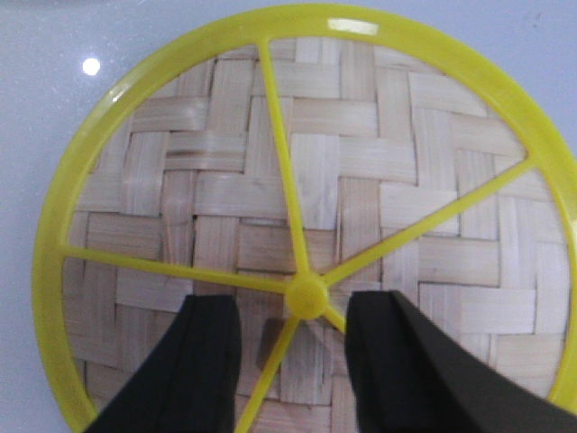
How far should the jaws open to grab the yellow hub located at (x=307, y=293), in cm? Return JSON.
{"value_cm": 1.4}

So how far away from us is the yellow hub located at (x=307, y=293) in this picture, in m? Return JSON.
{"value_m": 0.145}

